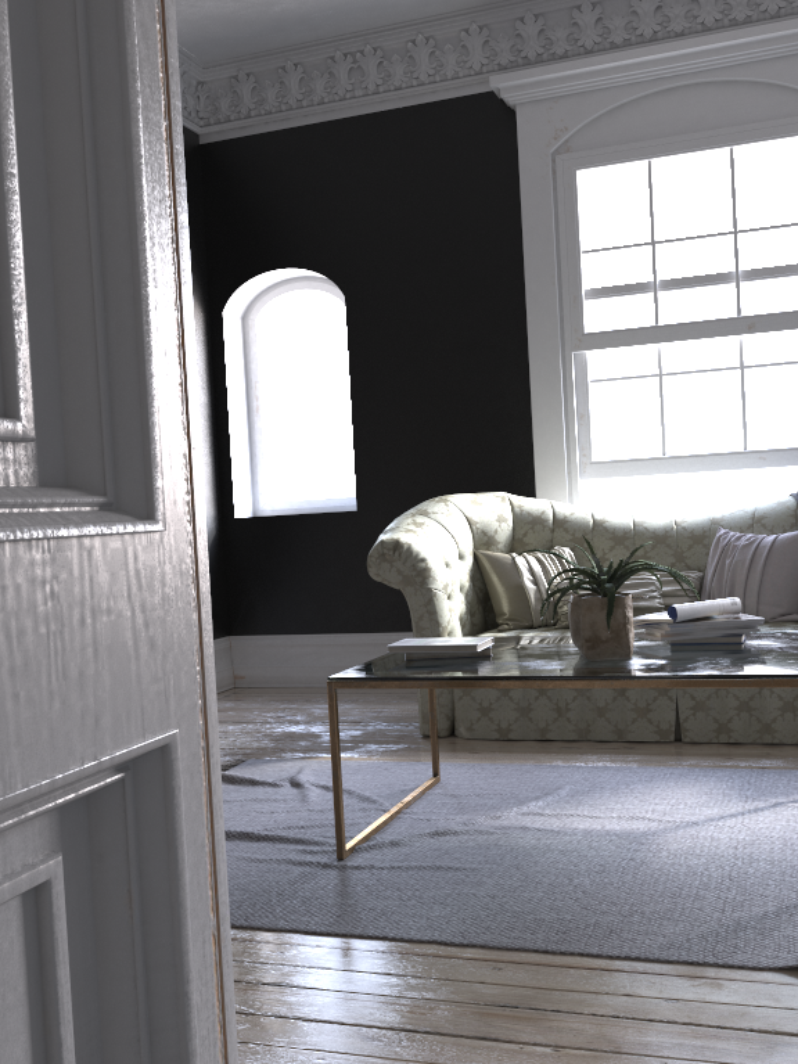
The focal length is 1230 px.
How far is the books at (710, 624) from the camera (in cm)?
409.0
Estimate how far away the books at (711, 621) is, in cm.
408.5
